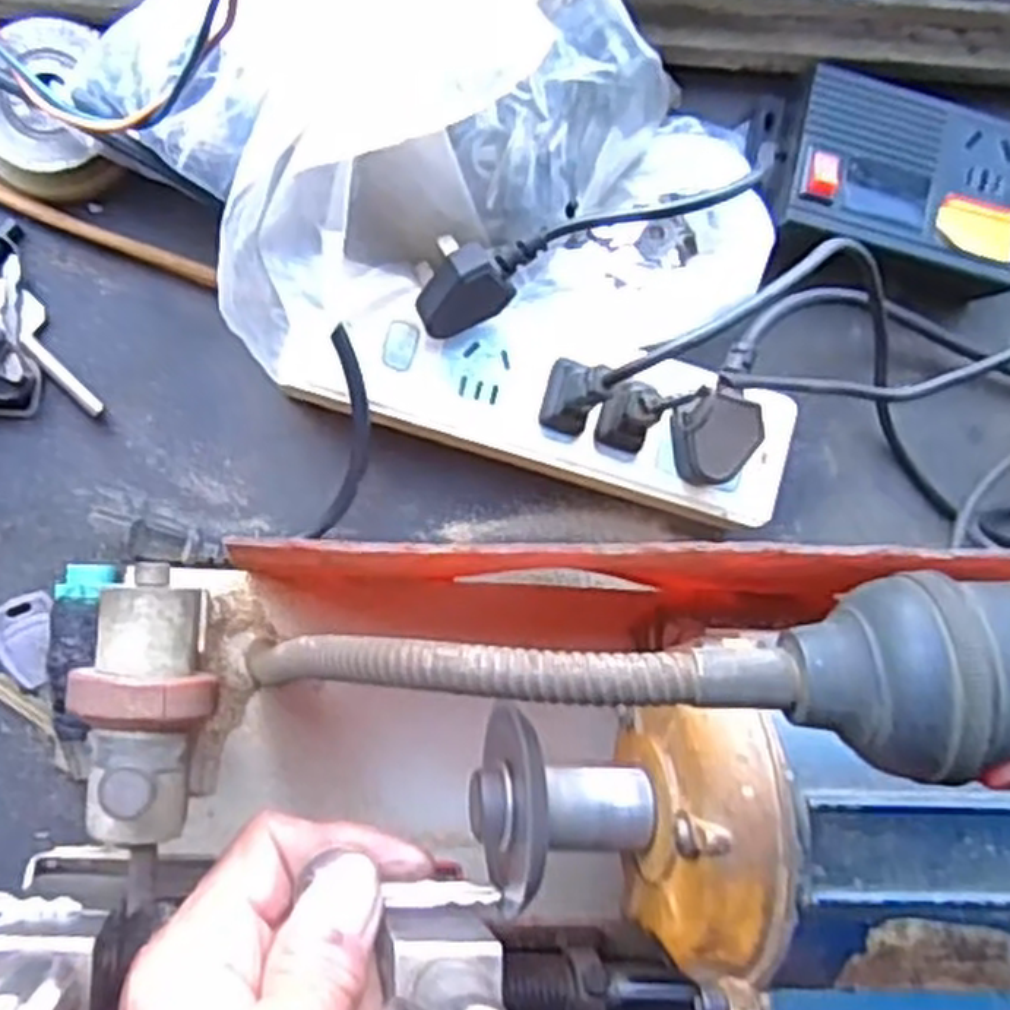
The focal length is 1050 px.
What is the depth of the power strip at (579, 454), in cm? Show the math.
Endpoints: (285, 382), (763, 526)
Actual size ≈ 19.6 cm
Size in pixels = √((763 - 285)² + (526 - 382)²) = 499 px
Depth = focal length × actual size / size in pixels = 1050 × 19.6 / 499 = 41.2 cm
